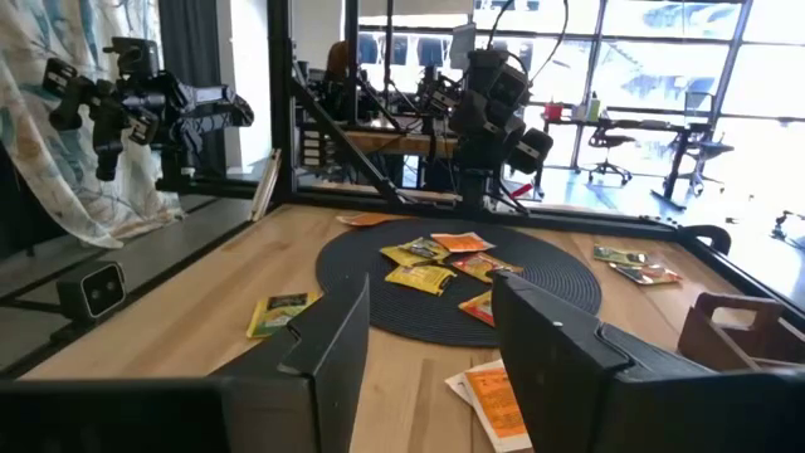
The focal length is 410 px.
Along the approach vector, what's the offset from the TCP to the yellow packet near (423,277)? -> 15 in
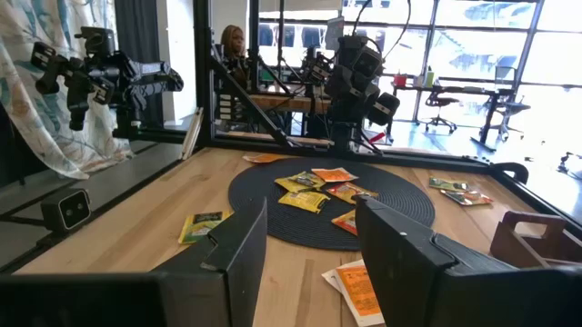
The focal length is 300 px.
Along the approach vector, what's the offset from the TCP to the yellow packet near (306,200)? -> 15 in
